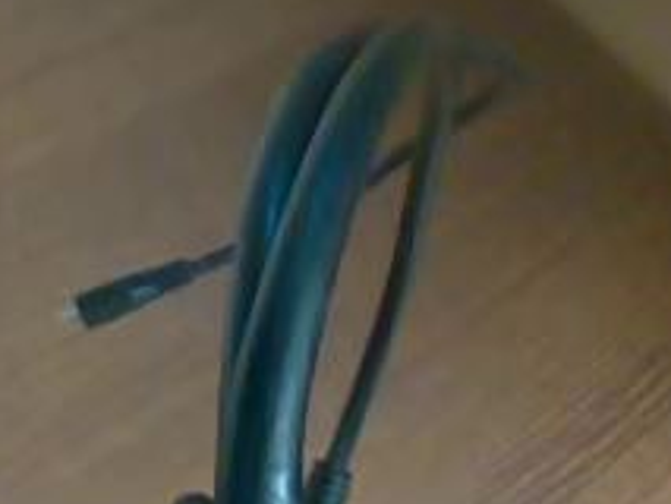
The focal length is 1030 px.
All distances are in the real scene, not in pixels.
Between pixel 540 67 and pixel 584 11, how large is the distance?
0.055 meters

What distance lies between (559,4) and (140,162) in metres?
0.281

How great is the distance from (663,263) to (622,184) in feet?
0.160

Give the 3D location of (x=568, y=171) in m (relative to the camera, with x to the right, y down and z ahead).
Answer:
(0.124, -0.044, 0.562)

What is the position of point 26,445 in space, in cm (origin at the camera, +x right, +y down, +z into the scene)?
(-13.1, 8.1, 42.8)

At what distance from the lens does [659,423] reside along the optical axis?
0.500m

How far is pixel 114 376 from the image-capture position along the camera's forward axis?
45.1 centimetres

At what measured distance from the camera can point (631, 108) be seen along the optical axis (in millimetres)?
594

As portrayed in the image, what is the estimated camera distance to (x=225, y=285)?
19.06 inches

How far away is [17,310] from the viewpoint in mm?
455

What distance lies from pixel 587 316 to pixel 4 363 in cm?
28.0

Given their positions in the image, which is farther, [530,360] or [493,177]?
[493,177]

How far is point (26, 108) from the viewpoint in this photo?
50.7cm

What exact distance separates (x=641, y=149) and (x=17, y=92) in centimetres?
34.0

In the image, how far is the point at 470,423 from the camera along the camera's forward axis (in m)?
0.478

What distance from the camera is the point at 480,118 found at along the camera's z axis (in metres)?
0.566

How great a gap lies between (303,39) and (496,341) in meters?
0.199

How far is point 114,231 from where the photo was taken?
48.4 cm

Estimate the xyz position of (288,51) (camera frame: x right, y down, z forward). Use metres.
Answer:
(-0.027, -0.111, 0.560)
